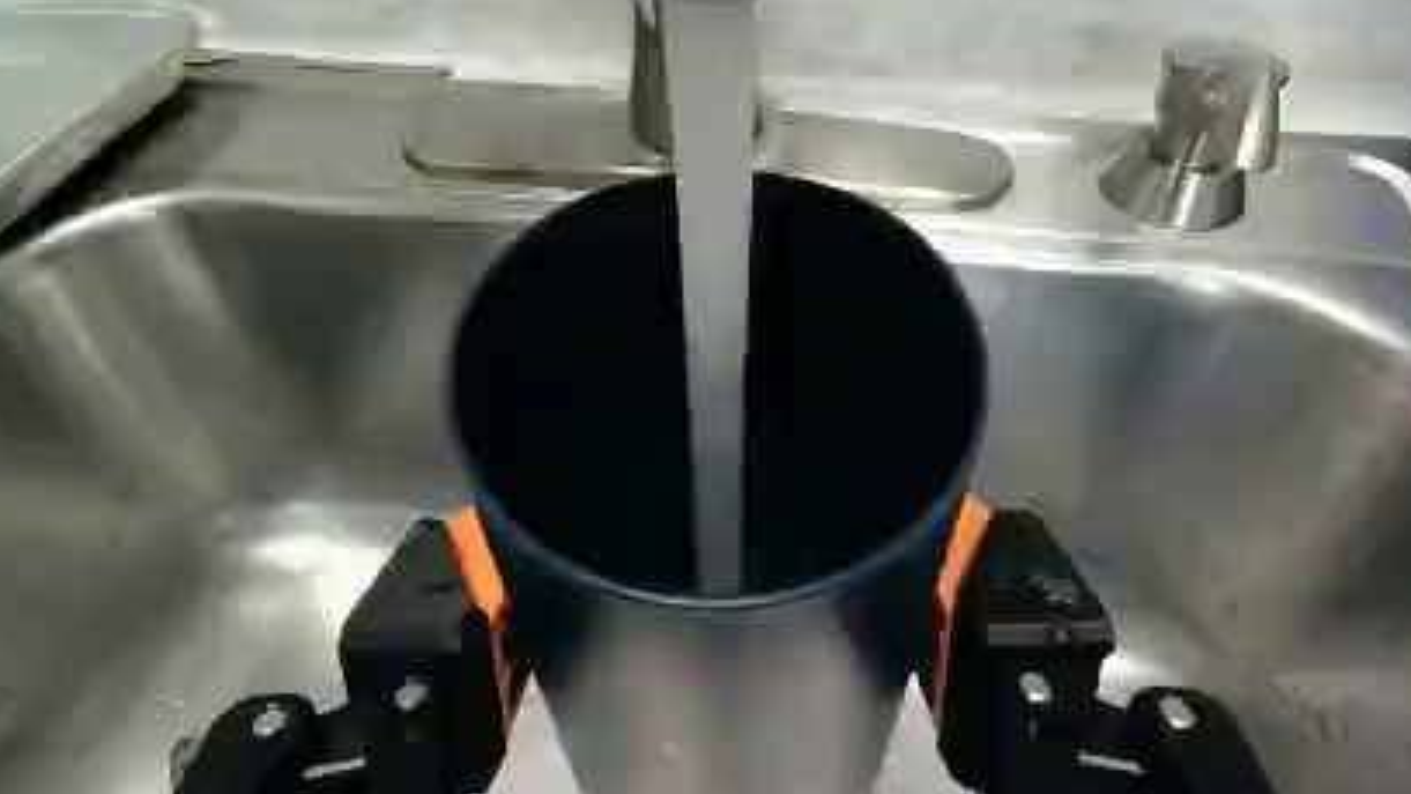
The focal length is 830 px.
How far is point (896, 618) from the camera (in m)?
0.10
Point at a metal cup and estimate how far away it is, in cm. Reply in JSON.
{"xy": [563, 435], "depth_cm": 14.6}
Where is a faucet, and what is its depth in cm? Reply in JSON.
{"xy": [1180, 175], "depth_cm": 31.9}
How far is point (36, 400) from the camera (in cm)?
33.1
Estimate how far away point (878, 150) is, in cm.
35.4
